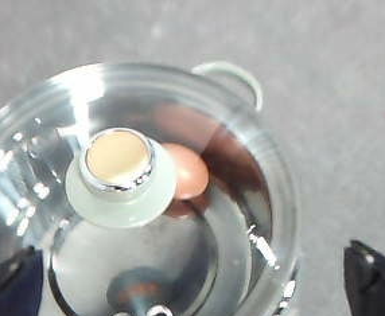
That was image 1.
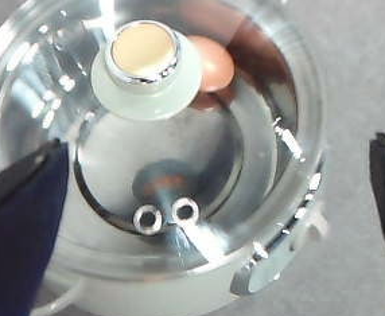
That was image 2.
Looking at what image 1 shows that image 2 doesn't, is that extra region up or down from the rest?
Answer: up
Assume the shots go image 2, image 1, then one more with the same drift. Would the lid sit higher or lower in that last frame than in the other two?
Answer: lower
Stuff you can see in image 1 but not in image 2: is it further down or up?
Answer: up
